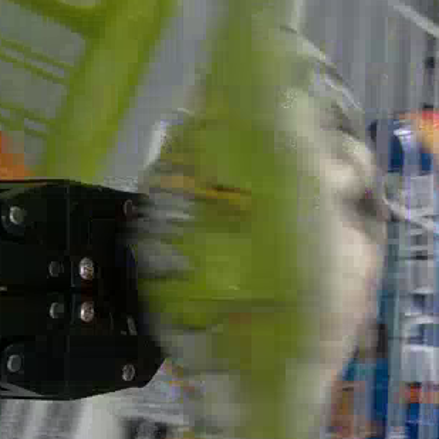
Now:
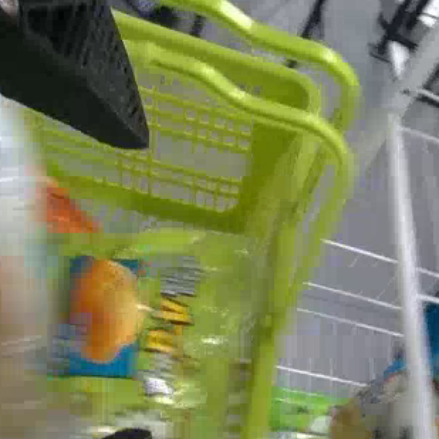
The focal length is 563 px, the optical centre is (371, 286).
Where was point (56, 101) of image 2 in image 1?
moved
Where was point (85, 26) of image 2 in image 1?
moved
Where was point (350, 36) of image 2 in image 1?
out of view
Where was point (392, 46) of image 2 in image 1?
out of view
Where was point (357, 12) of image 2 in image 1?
out of view
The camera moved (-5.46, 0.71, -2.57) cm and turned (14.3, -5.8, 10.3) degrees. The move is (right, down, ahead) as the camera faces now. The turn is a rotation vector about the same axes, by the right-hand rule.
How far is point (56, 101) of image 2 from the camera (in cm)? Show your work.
Same point in image 1: it moved, so can't triangulate
Depth by eye ~ 13.9 cm
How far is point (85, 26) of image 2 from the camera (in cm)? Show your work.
Same point in image 1: it moved, so can't triangulate
Depth by eye ~ 12.9 cm
